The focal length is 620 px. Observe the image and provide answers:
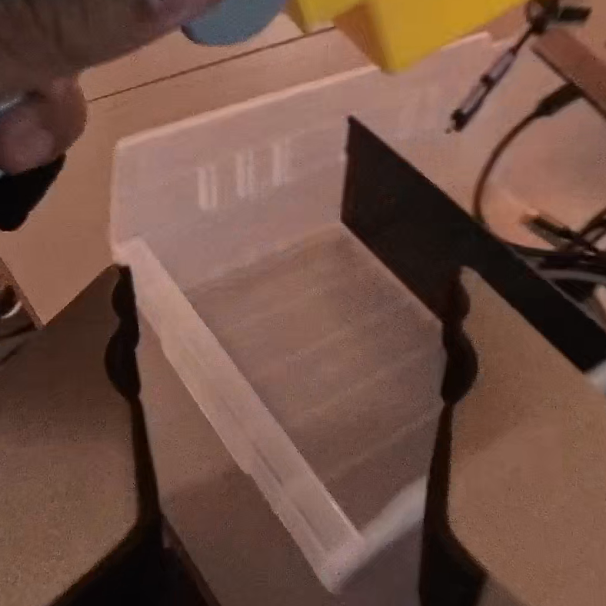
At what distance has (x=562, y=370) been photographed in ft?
0.327

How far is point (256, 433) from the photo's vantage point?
0.227 metres

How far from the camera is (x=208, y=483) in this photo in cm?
29.1

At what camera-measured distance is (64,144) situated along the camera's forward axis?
14.5 cm

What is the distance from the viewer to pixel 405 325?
0.363 meters
